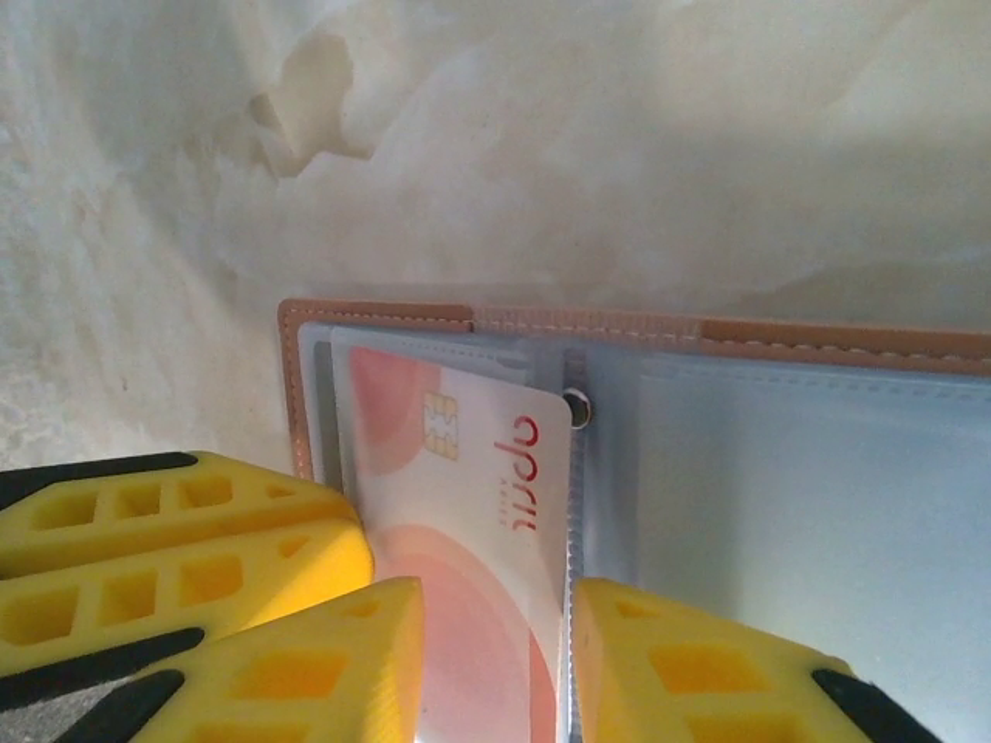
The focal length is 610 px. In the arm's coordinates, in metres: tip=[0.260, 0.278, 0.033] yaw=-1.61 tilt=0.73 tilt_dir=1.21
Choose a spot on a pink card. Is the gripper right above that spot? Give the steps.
Pink card: pixel (465, 480)
Going straight down, the gripper lands at: (541, 578)
Offset right in the picture ≈ -0.017 m
Offset up in the picture ≈ 0.013 m
Picture right, in the arm's axes = (cos(yaw), sin(yaw)) = (cos(-1.61), sin(-1.61)) = (-0.039, -0.999)
Picture up, in the arm's axes = (-sin(yaw), cos(yaw)) = (0.999, -0.039)
Move = offset right × picture right + offset up × picture up = -0.017 × (-0.039, -0.999) + 0.013 × (0.999, -0.039) = (0.014, 0.016) m
Goal = tip + move = (0.260, 0.278) + (0.014, 0.016) = (0.274, 0.294) m
Distance to move = √(0.014² + 0.016²) = 0.021 m
Lined up (within 0.02 m)? 0.021 ≥ 0.02, so no
